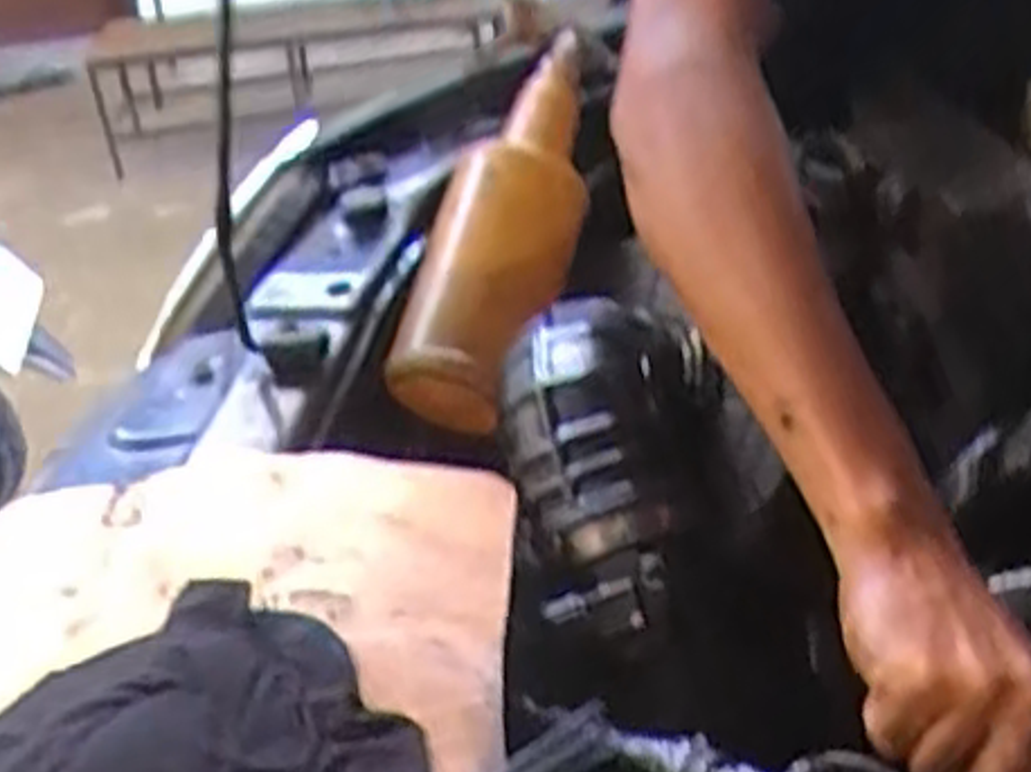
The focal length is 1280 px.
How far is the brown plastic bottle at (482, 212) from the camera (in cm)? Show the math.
Edges: (573, 34), (438, 426)
Real span ≈ 27.0 cm
Apparent span = √((573 - 438)² + (426 - 34)²) = 415 px
Distance from the camera = focal length × real span / apparent span = 1280 × 27.0 / 415 = 83.3 cm
